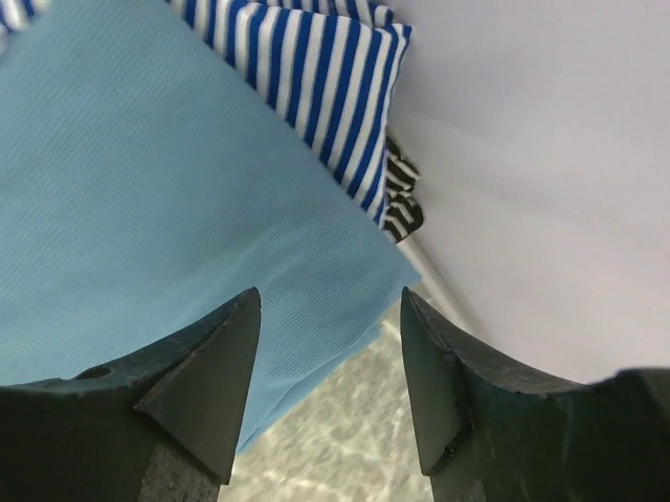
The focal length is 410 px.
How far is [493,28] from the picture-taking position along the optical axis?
14.5cm

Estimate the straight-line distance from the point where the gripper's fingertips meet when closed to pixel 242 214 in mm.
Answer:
52

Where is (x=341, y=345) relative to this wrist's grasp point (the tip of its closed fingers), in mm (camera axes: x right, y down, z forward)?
(5, 31, 62)

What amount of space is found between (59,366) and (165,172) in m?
0.089

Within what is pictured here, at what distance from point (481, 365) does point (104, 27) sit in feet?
0.495

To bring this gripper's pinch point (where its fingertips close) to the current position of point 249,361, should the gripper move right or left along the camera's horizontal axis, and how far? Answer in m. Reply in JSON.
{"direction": "left", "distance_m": 0.025}

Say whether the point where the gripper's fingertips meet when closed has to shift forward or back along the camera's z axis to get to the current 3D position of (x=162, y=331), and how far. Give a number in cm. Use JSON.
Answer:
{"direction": "forward", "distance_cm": 2.2}

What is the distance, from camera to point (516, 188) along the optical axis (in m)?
0.198

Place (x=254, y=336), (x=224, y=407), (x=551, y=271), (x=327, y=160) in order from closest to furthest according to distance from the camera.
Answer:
(x=224, y=407) < (x=254, y=336) < (x=327, y=160) < (x=551, y=271)

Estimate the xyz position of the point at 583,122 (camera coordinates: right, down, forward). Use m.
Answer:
(0.086, -0.045, 0.146)

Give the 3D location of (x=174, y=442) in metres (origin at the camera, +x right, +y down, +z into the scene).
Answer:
(-0.032, 0.036, 0.077)

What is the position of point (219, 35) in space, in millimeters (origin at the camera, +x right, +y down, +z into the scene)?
(-48, -83, 158)

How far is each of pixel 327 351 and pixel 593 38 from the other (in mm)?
167

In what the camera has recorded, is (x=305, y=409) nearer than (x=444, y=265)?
Yes

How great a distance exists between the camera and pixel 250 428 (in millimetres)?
217

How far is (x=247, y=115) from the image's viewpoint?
162 millimetres

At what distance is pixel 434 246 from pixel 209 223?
188mm

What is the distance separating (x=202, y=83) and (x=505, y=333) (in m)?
0.291

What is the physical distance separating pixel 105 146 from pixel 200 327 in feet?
0.267

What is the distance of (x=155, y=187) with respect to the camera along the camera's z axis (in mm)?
152

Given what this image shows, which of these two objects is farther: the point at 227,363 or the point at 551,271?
the point at 551,271

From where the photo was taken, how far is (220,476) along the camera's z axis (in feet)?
0.340

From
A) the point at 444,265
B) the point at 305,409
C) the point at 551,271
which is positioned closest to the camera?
the point at 551,271

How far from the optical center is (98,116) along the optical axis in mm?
139

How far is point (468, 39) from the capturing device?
6.19 inches

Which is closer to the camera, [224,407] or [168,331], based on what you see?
[224,407]

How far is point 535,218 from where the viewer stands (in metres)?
0.203
